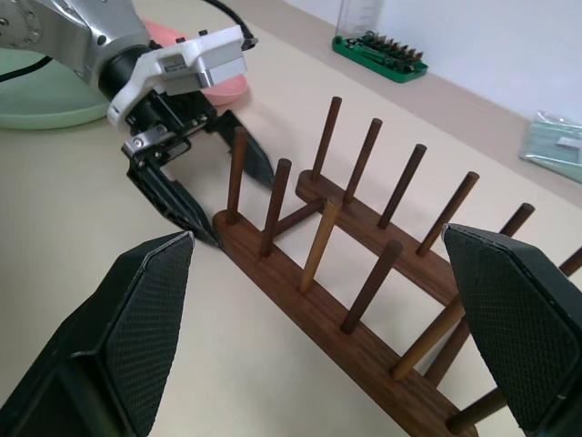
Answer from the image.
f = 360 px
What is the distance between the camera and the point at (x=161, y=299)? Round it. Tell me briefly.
Looking through the camera, the point at (x=161, y=299) is about 8 cm away.
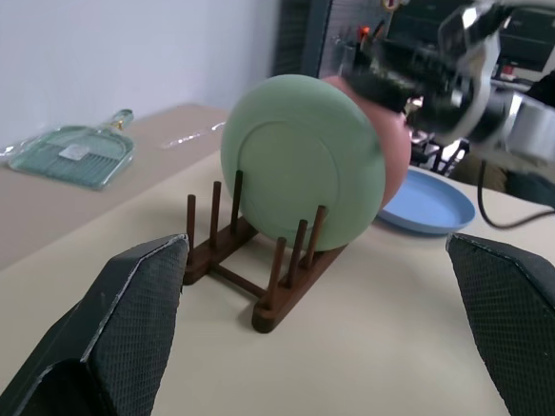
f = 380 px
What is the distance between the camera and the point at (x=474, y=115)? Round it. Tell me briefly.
Looking through the camera, the point at (x=474, y=115) is about 32 cm away.
